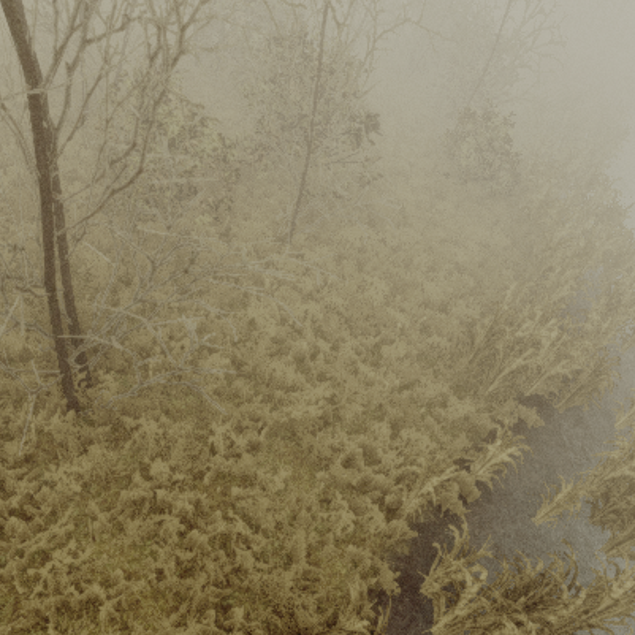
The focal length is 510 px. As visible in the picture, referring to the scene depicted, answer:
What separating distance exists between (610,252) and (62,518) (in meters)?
15.2

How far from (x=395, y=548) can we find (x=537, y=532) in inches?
101

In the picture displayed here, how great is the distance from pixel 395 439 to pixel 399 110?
46.6 feet

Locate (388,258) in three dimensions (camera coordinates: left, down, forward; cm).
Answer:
(-167, -136, 1147)

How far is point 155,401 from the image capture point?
767 centimetres

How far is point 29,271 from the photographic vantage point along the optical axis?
893 centimetres

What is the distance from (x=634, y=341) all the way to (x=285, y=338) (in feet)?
28.5

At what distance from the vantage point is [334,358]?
8941 millimetres

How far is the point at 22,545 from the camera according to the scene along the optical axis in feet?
18.9

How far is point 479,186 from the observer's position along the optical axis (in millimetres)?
15821

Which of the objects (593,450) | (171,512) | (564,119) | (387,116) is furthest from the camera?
(564,119)

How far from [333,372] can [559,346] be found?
431cm

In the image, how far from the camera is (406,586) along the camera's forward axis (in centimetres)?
684

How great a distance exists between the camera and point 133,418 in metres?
7.62

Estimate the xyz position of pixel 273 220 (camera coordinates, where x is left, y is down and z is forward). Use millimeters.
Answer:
(921, -2122, 11113)

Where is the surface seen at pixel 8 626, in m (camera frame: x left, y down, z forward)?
(3.04, 3.06, 5.42)

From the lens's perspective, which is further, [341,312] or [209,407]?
[341,312]

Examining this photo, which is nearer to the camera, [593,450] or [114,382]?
[114,382]

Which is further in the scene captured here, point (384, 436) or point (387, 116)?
point (387, 116)

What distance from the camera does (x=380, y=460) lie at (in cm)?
815

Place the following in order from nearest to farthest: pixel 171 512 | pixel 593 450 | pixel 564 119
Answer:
pixel 171 512, pixel 593 450, pixel 564 119

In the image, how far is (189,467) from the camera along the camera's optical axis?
6.69 meters

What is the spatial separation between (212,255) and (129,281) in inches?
63.4
